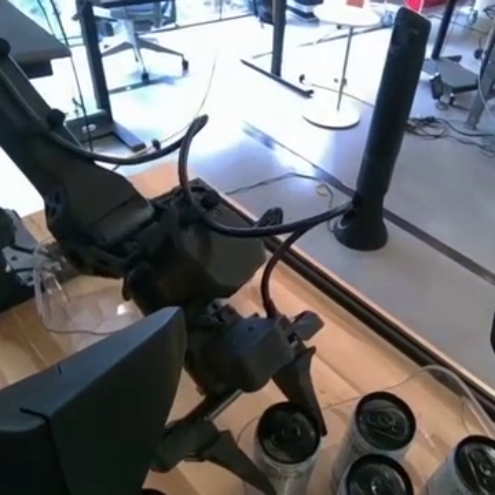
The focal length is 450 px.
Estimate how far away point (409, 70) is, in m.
1.579
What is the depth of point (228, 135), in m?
2.734
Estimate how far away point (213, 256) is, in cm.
30.5
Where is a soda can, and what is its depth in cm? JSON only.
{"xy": [381, 431], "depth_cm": 38.1}
